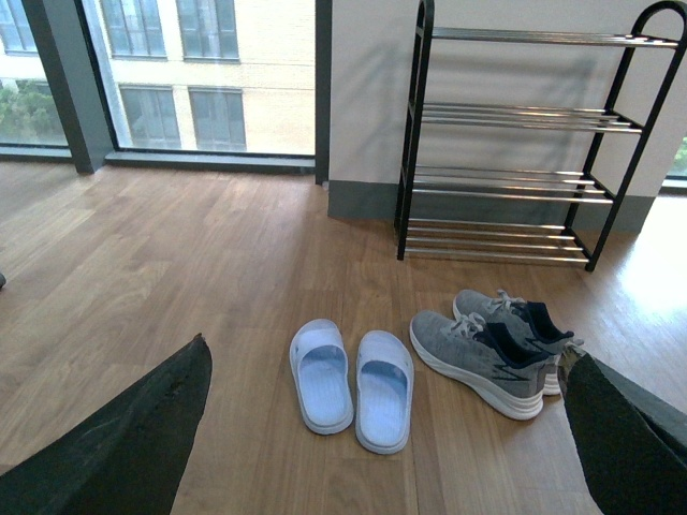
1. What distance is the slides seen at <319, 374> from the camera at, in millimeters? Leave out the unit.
721
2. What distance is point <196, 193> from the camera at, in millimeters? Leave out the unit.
1469
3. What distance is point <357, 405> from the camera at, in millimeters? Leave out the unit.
674
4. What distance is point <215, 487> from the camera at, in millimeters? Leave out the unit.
590
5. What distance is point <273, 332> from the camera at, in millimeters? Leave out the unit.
849
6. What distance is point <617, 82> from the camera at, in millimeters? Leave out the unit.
1027
